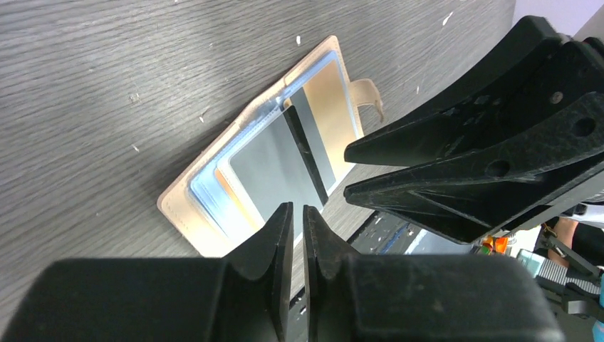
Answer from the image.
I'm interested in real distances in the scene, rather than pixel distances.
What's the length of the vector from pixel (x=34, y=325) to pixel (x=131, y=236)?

13.1cm

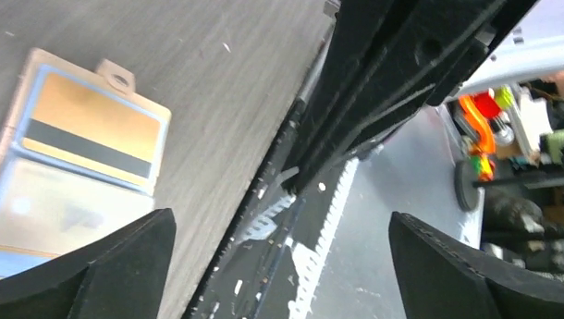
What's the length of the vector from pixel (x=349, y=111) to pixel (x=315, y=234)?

30.9cm

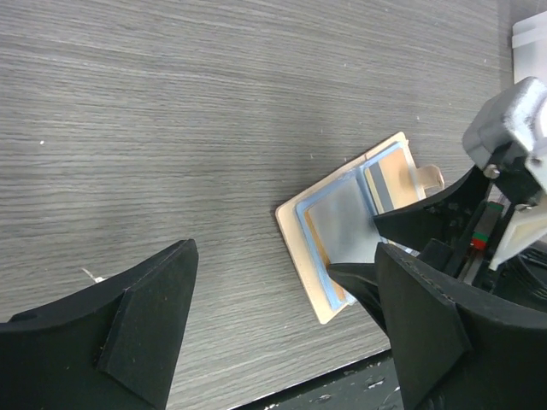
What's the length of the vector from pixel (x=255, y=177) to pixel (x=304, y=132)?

5.6cm

